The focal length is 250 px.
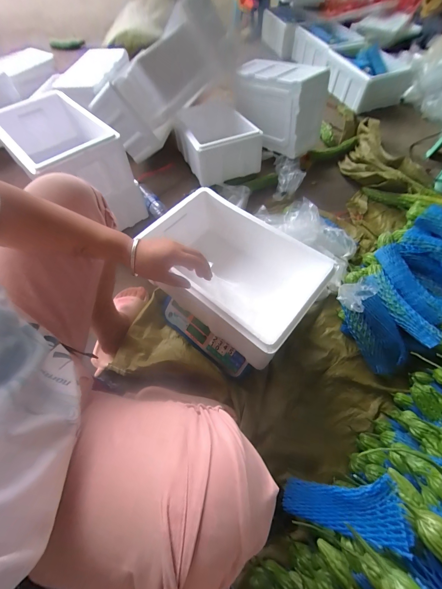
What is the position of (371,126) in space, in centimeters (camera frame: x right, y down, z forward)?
(68.6, -76.7, 113.4)

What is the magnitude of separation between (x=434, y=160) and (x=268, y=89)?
0.820m

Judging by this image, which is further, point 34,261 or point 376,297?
point 376,297

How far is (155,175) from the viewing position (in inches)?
43.12

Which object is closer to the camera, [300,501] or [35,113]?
[300,501]

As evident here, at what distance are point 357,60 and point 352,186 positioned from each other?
995mm

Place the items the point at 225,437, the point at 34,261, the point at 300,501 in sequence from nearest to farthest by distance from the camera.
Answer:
the point at 225,437, the point at 34,261, the point at 300,501

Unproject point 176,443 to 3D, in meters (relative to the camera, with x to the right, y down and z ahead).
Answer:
(-0.043, 0.144, 0.239)

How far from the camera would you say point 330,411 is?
634 millimetres

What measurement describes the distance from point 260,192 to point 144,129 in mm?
527

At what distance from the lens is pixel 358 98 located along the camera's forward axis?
4.322ft

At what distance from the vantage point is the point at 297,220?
2.547ft

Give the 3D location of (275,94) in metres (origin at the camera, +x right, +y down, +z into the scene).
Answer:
(0.198, -0.736, 0.912)

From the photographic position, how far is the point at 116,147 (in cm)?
71.8

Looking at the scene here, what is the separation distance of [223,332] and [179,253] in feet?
0.840

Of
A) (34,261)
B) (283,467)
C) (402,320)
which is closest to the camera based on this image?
(34,261)

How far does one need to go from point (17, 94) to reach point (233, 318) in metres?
1.457

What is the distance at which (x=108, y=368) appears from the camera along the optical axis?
67.8 cm

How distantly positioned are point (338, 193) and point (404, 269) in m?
0.553

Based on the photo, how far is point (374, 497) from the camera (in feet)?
1.129

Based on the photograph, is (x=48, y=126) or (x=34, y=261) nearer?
(x=34, y=261)

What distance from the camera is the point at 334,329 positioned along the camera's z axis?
73.6cm

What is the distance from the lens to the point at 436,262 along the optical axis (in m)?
0.687
